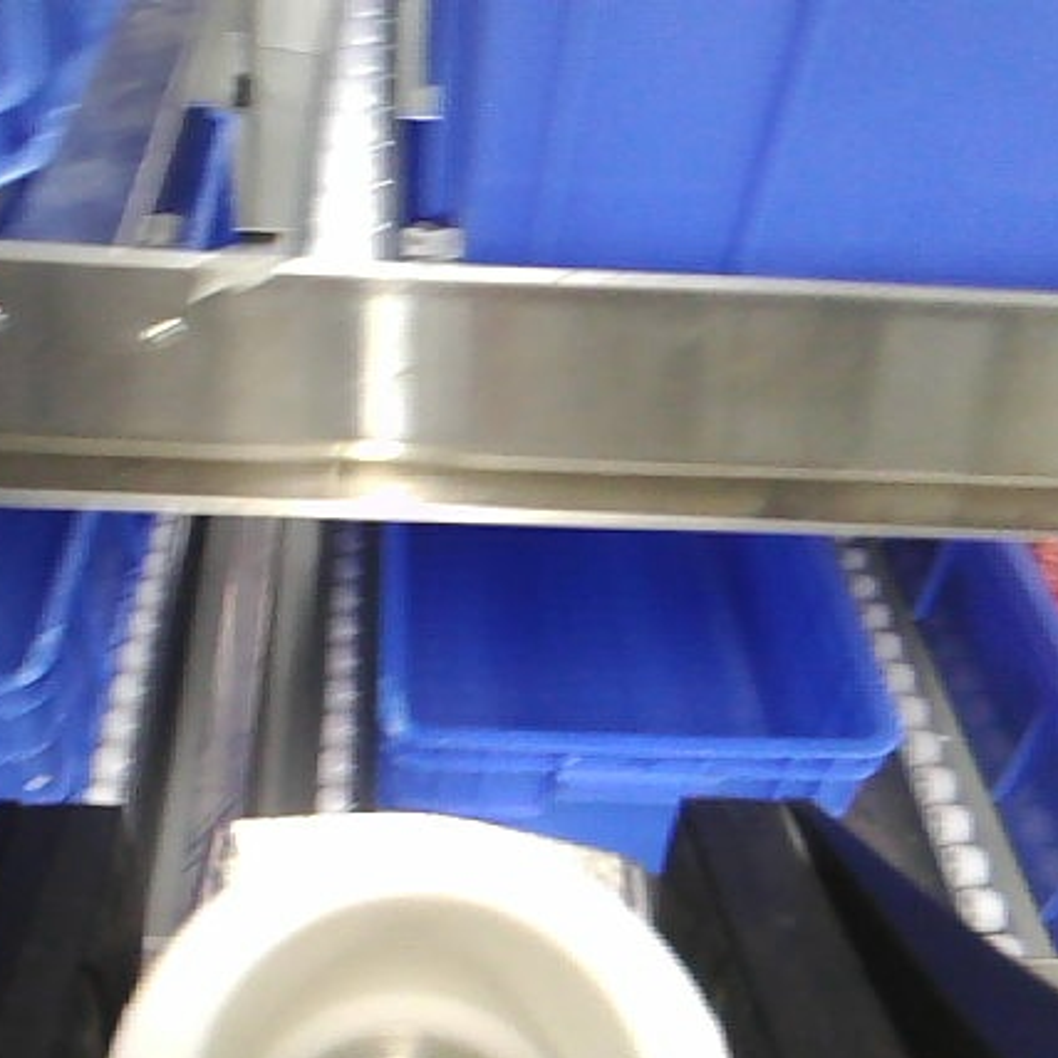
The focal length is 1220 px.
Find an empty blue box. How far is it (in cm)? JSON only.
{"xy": [623, 655], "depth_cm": 97.1}
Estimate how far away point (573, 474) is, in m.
0.449
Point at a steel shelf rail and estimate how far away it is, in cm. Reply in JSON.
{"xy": [400, 372], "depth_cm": 41.7}
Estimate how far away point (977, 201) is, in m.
0.395
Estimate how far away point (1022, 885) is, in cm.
87.4
